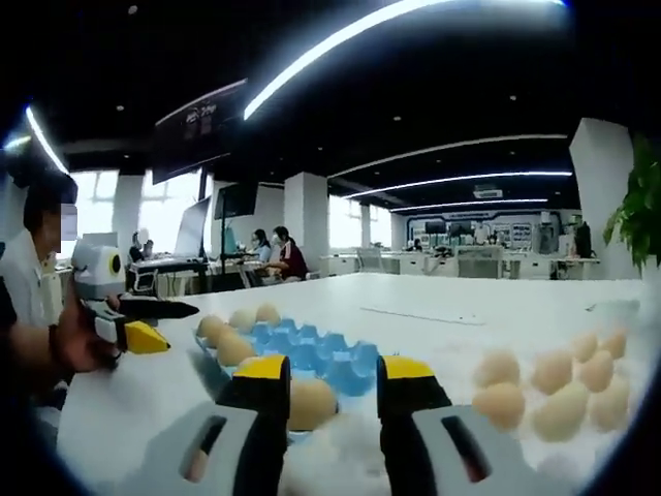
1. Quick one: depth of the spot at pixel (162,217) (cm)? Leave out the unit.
335
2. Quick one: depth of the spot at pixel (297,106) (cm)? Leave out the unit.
228
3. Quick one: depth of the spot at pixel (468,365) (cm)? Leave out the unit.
15
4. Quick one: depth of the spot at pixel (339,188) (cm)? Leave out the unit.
558
